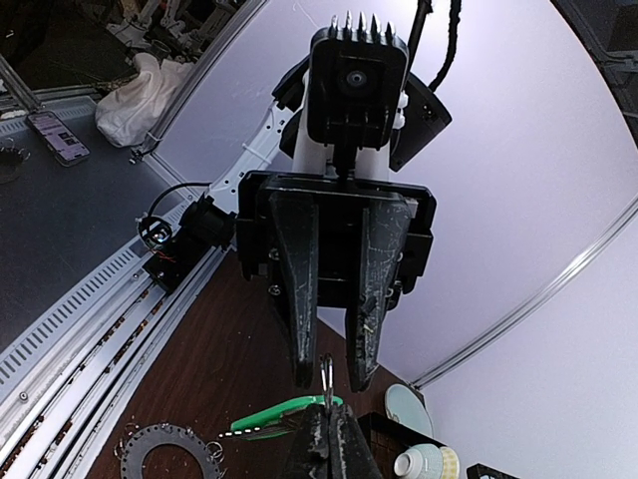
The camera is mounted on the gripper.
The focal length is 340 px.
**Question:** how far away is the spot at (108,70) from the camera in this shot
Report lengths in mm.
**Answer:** 2123 mm.

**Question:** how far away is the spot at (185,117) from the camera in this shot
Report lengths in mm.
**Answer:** 704 mm.

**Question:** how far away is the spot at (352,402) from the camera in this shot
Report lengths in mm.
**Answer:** 671 mm.

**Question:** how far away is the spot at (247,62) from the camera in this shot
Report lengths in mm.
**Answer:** 643 mm.

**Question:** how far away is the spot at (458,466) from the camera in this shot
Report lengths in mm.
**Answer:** 538 mm.

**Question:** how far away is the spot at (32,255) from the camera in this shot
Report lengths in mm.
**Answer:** 356 mm.

